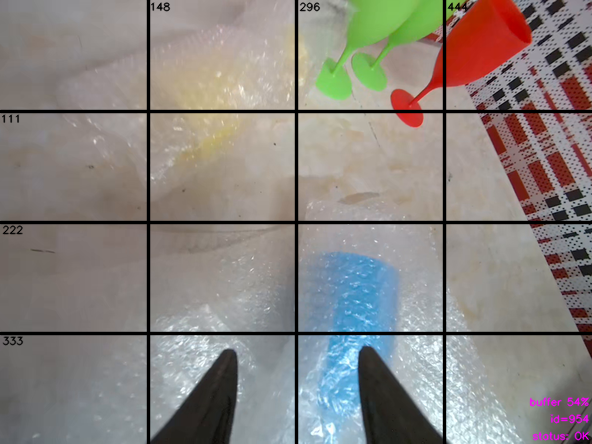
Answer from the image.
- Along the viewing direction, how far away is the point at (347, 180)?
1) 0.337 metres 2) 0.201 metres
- 1) 0.337 metres
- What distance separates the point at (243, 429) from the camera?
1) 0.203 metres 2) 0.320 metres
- 1) 0.203 metres
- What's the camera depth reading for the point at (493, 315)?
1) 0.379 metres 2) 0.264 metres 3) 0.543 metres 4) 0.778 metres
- 1) 0.379 metres
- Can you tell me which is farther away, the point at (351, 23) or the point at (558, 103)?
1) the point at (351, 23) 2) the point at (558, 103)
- 2) the point at (558, 103)
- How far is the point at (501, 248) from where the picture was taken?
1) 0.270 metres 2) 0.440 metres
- 2) 0.440 metres
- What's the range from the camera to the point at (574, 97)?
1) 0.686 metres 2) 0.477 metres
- 2) 0.477 metres
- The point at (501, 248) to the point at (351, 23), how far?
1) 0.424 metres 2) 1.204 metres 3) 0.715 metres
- 1) 0.424 metres
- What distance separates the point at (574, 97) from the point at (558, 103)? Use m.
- 0.023 metres.
